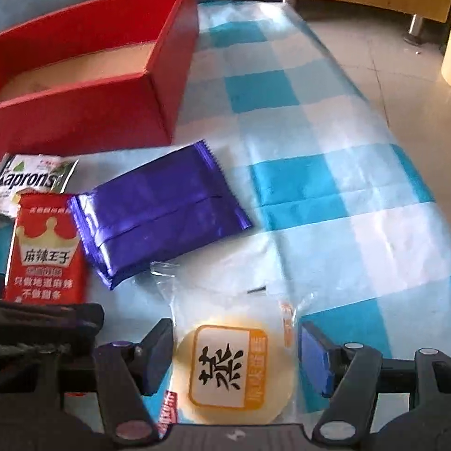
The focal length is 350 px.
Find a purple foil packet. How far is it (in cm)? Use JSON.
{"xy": [157, 212], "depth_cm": 21.1}
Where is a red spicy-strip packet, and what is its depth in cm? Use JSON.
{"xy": [45, 254], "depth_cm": 19.7}
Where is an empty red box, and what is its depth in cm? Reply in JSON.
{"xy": [45, 110], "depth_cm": 21.3}
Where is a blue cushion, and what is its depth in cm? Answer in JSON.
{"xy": [45, 3], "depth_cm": 32.0}
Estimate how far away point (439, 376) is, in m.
0.076
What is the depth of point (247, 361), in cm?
12.3
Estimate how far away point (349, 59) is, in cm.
75.6
